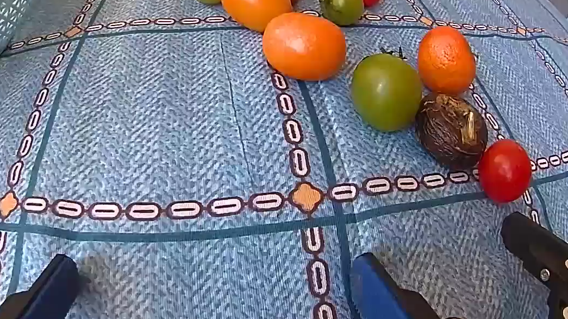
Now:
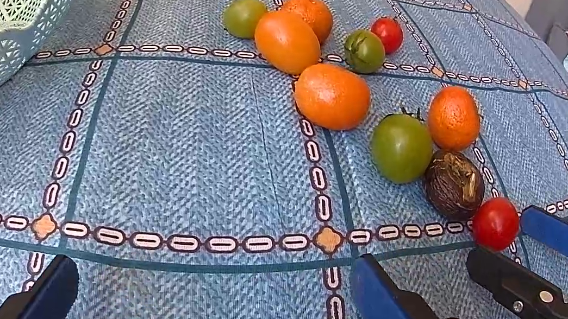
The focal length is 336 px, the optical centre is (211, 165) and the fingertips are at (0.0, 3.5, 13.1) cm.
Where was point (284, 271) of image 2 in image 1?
[255, 234]
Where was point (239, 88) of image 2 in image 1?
[207, 51]
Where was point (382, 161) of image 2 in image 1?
[364, 108]
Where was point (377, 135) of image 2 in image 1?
[356, 79]
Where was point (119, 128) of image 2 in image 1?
[82, 102]
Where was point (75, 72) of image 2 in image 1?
[44, 56]
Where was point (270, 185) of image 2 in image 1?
[239, 143]
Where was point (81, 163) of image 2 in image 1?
[44, 139]
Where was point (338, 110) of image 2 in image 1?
[310, 57]
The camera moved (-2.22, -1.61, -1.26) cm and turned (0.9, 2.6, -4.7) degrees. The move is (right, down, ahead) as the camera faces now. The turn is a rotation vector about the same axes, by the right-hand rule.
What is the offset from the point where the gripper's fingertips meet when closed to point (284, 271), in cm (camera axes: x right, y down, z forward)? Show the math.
Same point in image 1: (255, 234)
Lens distortion: small
Corrected for the turn = (255, 234) rotated by (-0.9, -2.6, 4.7) degrees = (234, 242)
Disparity in x = 234 - 284 = -50 px
Pixels from centre = 234 - 211 = 23 px
Depth = (focal length * move right - pixels from centre * move ahead) / disparity = (336 * (-2.22) - 23 * (-1.26)) / (-50) = (-745.92 - (-28.98)) / (-50) = -716.94 / (-50) = 14.3 cm
Right of the camera ≈ 3.3 cm
Down from the camera ≈ 4.8 cm
From the fingertips = (right, down, depth) - fingertips = (3.3, 4.8, 14.3) - (0.0, 3.5, 13.1) = (3.3, 1.3, 1.2) cm
If I closed now, would that point be between the fingertips? maybe
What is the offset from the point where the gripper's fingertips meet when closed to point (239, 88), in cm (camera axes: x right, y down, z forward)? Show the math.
Same point in image 1: (207, 51)
Lens distortion: small
Corrected for the turn = (207, 51) rotated by (-0.9, -2.6, 4.7) degrees = (201, 56)
Disparity in x = 201 - 239 = -38 px
Pixels from centre = 201 - 211 = -10 px
Depth = (focal length * move right - pixels from centre * move ahead) / disparity = (336 * (-2.22) - (-10) * (-1.26)) / (-38) = (-745.92 - 12.6) / (-38) = -758.52 / (-38) = 20.0 cm
Right of the camera = (x - centre x) * depth / focal length = (239 - 211) * 20.0 / 336 = 1.7 cm
Down from the camera = (y - centre y) * depth / focal length = (88 - 165) * 20.0 / 336 = -4.6 cm
From the fingertips = (right, down, depth) - fingertips = (1.7, -4.6, 20.0) - (0.0, 3.5, 13.1) = (1.7, -8.1, 6.9) cm
If I closed now, would that point be between the fingertips? no
